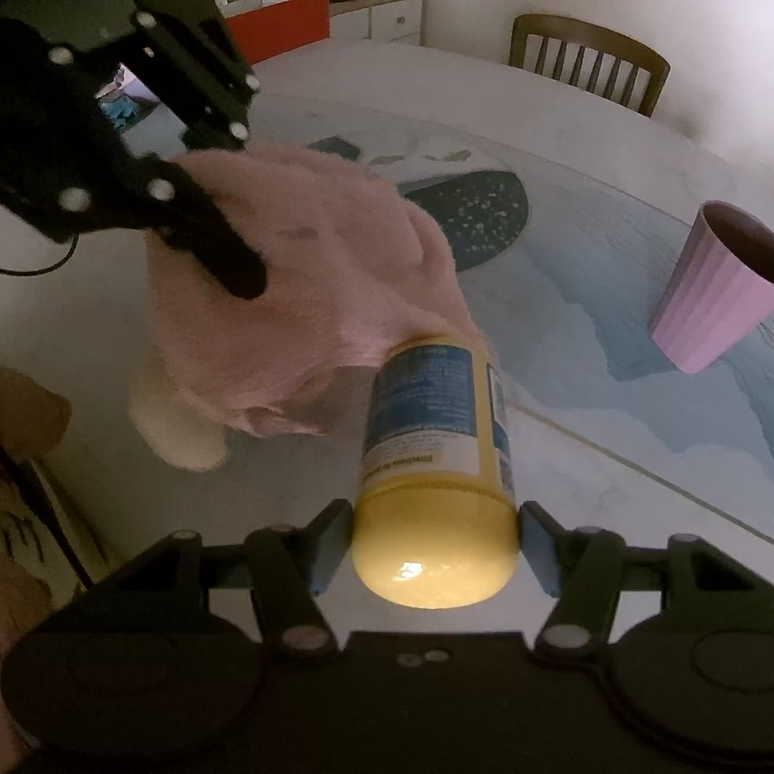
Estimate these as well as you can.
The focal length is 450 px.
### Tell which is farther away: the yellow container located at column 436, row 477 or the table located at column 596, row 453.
table

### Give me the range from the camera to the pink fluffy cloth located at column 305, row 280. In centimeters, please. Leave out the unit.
13.8

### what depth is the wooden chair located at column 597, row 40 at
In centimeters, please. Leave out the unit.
84.6

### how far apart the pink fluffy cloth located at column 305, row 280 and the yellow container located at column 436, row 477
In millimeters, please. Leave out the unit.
76

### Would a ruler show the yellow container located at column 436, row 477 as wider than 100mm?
no

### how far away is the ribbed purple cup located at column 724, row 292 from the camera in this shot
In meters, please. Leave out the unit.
0.204

